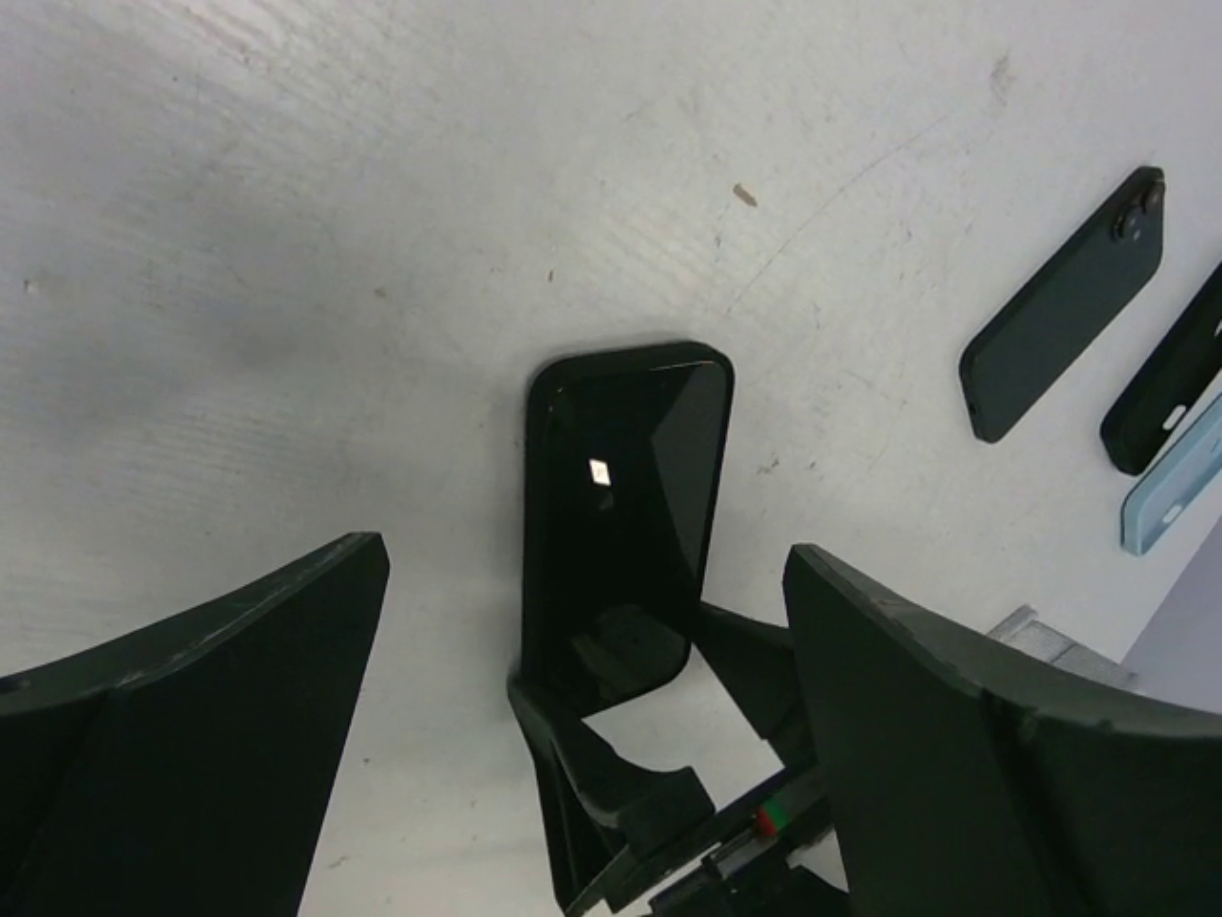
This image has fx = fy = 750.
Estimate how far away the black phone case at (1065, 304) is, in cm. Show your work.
True size ≈ 14.9 cm
Edges: (969, 409), (1162, 200)
Apparent size = √((1162 − 969)² + (409 − 200)²) = 284 px
Distance = focal length × true size ÷ apparent size = 750 × 14.9 ÷ 284 = 39.3 cm
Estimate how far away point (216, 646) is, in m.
0.088
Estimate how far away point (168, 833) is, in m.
0.079
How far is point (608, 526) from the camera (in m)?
0.268
